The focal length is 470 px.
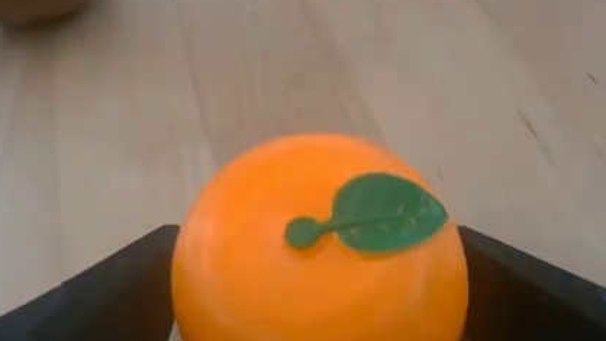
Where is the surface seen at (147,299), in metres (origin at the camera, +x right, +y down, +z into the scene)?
(-0.027, 0.022, 0.079)

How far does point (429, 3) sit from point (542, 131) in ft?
0.185

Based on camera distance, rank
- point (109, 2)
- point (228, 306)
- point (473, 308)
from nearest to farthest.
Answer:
point (228, 306) < point (473, 308) < point (109, 2)

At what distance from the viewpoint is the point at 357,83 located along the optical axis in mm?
143

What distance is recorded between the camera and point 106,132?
146 millimetres

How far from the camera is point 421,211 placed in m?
0.070

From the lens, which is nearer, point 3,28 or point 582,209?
point 582,209

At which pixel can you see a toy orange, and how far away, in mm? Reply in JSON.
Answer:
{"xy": [316, 279], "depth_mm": 67}

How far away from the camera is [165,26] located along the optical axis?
16.5 cm

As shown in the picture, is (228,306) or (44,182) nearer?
(228,306)

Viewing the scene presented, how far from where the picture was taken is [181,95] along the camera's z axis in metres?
0.149

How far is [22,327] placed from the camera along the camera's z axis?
0.193 feet

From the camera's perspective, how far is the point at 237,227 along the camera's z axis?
7.3cm

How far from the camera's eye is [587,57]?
0.137m

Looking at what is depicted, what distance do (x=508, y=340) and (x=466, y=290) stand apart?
21mm

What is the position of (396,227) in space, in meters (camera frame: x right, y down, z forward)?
(0.013, 0.008, 0.068)

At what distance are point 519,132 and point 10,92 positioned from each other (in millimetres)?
165

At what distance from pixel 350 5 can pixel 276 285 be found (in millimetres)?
118
